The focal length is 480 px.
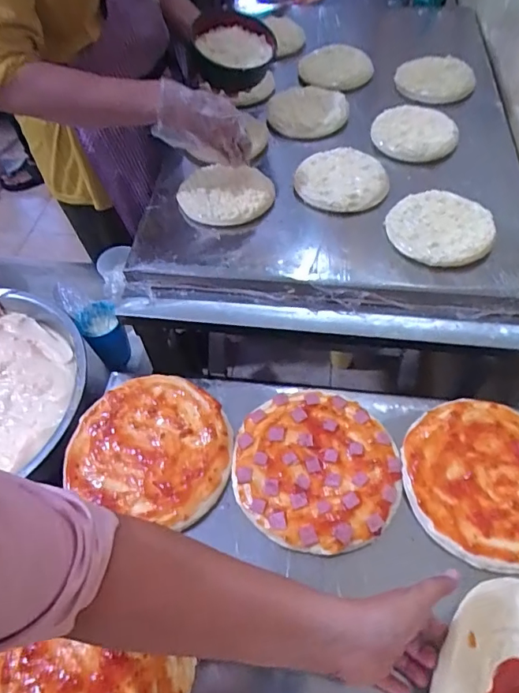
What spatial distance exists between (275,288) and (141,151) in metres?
0.362

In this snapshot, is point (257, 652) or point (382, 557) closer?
point (257, 652)

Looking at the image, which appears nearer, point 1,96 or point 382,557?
point 382,557

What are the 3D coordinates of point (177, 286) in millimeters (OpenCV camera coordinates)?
(-120, -87, 705)

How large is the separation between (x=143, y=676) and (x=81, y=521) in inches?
9.15

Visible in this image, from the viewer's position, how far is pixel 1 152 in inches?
92.39

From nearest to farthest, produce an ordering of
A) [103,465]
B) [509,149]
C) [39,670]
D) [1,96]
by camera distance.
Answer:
[39,670]
[103,465]
[1,96]
[509,149]

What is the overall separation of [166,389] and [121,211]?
61.2 centimetres

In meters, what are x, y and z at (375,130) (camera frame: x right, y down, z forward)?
(0.208, -0.388, 0.860)

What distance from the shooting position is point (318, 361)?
1466 millimetres

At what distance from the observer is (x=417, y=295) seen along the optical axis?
66.8 centimetres

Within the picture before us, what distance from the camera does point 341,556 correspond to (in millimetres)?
545

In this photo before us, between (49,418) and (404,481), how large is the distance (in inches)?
19.57

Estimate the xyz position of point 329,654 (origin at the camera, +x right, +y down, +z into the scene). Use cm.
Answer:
(5.4, 23.6, 37.5)

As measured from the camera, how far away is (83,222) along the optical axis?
1.036m

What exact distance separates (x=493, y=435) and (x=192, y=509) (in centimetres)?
37.6

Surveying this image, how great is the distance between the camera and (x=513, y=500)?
55.2 cm

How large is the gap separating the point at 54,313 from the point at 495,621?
0.740 m

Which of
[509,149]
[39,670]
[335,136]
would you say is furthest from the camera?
[335,136]

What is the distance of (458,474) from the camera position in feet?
1.871

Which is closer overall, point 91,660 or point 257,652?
point 257,652

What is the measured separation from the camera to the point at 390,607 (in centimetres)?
39.0

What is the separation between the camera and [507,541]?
0.525 meters
